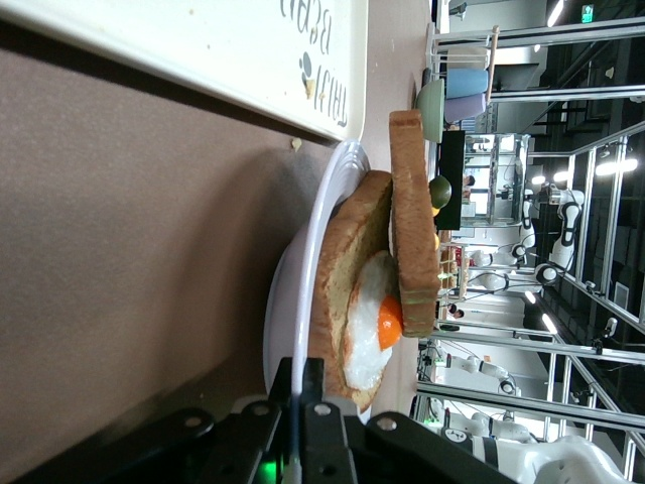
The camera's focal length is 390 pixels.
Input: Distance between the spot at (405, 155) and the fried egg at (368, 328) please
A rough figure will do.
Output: 0.10 m
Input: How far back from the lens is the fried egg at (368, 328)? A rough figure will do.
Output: 0.21 m
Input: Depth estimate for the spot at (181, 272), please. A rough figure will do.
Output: 0.13 m
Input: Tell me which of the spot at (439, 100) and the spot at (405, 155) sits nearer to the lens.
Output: the spot at (405, 155)
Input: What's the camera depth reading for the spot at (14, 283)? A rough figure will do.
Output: 0.08 m
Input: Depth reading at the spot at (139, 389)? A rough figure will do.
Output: 0.12 m
